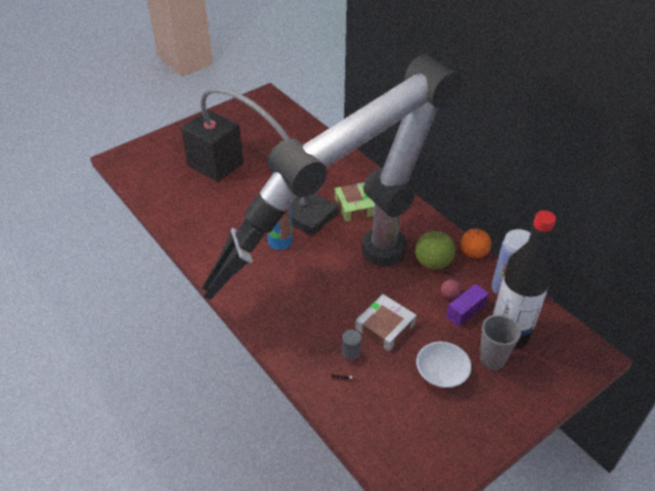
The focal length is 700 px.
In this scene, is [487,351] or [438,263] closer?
[487,351]

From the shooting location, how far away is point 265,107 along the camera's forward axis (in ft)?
6.04

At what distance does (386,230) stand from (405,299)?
14.1 cm

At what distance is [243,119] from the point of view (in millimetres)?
1808

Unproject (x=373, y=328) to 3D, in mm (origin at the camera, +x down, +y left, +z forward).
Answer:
(155, -84, 1299)

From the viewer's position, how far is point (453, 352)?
4.192 feet

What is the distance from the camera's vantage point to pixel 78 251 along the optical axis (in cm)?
253.5

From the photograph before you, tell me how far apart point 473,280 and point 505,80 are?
497 millimetres

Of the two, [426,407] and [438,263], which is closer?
[426,407]

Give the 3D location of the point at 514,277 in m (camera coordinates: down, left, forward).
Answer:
(0.054, -0.314, 1.184)

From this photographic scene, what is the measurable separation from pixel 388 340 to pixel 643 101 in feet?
2.19

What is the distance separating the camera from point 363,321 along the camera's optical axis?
1.31 meters

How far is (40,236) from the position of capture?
2.59 m

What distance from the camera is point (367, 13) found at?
6.218ft

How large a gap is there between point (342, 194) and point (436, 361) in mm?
458

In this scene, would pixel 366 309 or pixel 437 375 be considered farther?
pixel 366 309

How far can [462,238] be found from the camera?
57.13 inches
